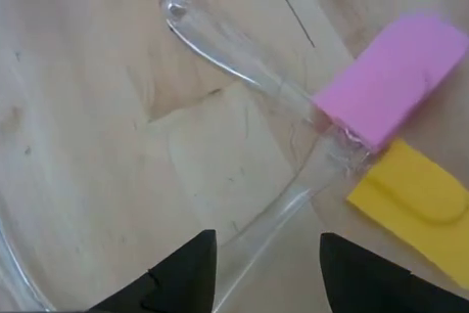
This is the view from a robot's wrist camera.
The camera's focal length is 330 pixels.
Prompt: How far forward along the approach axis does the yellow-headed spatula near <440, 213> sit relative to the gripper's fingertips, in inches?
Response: 0.6 in.

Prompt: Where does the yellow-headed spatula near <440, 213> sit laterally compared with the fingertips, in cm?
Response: Right by 6.4 cm.

